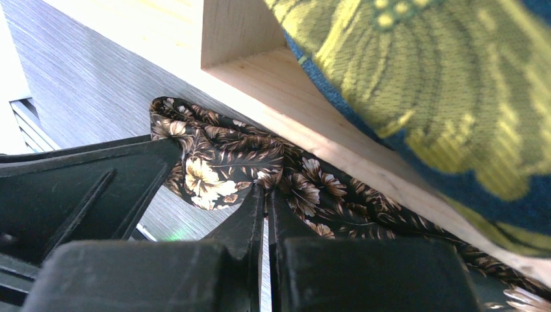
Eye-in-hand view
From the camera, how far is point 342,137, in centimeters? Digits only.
6.4

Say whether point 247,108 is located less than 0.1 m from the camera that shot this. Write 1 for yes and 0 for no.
1

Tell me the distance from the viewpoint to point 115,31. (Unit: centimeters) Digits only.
9.2

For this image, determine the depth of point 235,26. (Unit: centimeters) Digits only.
8.0

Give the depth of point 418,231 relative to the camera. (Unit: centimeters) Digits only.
10.8

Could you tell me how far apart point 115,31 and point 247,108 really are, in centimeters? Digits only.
5.8

